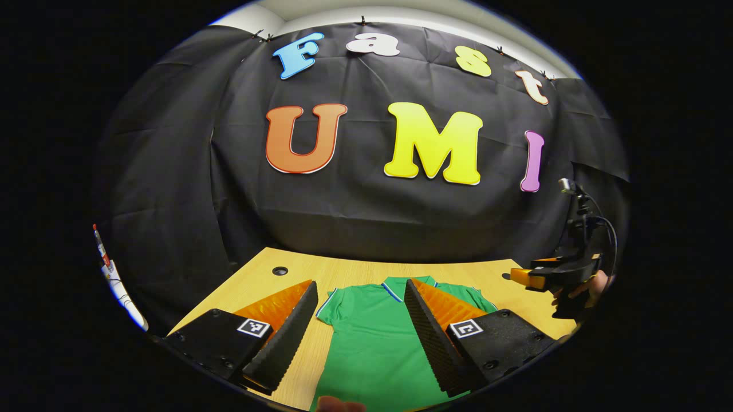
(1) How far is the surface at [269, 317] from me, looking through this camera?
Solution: About 0.08m from the camera.
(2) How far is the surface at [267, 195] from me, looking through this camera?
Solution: About 0.62m from the camera.
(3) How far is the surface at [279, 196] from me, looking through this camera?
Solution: About 0.62m from the camera.
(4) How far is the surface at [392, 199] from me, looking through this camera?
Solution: About 0.60m from the camera.
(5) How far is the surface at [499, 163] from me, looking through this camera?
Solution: About 0.52m from the camera.
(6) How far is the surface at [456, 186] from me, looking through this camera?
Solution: About 0.58m from the camera.
